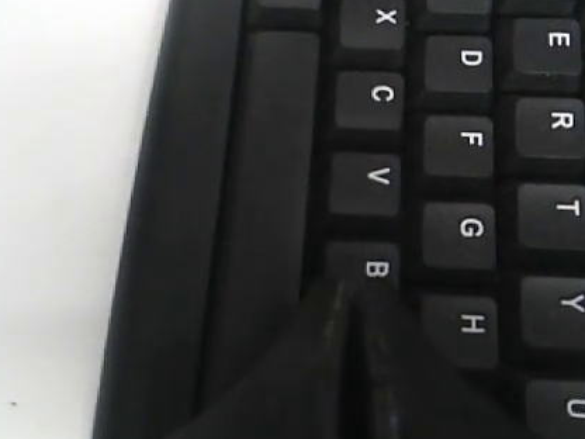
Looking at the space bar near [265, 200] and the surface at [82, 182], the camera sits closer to the space bar near [265, 200].
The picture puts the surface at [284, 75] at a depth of 150 millimeters.
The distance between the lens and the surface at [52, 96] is 172 millimeters.
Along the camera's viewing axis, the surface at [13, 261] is 162 millimeters out.
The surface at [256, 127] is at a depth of 148 millimeters.
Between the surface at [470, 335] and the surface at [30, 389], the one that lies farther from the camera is the surface at [30, 389].
